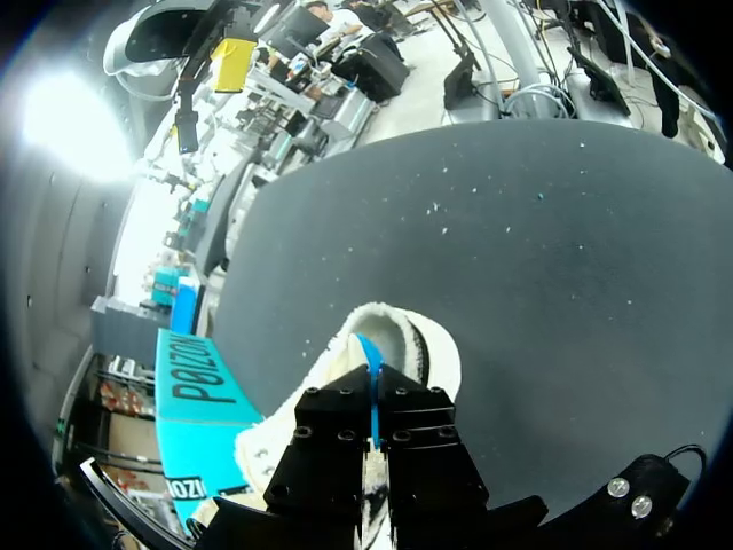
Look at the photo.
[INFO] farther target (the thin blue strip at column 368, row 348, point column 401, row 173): Point column 401, row 173.
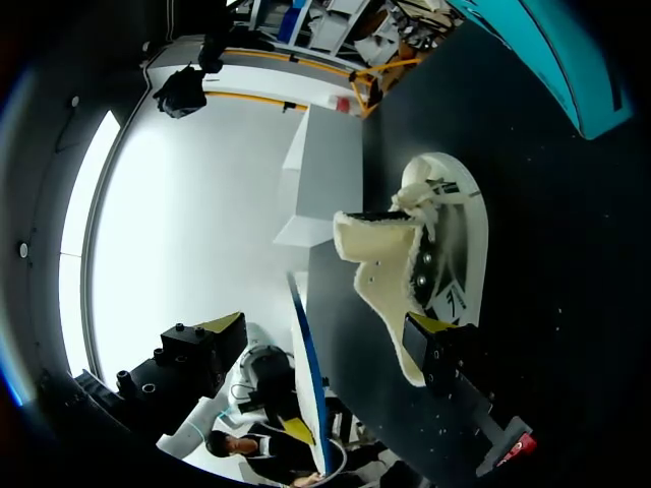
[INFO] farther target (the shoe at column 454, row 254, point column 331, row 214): Point column 331, row 214.
